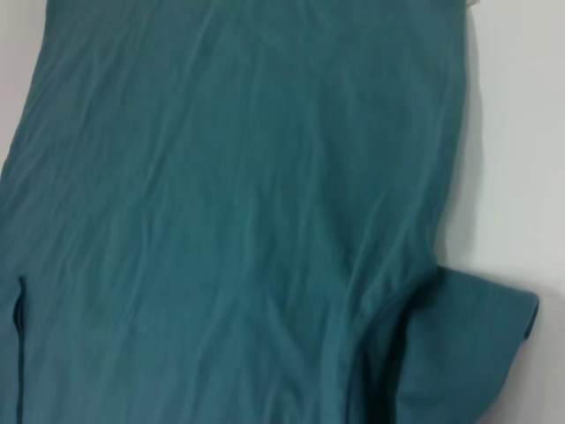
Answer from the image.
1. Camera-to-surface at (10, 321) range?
0.473m
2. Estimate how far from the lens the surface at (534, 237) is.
0.251m
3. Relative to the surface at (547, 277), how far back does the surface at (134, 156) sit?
0.221m
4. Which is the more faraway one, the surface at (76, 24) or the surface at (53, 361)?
The surface at (76, 24)
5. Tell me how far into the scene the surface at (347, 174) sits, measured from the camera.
0.323m
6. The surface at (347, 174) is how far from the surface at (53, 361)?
0.274m
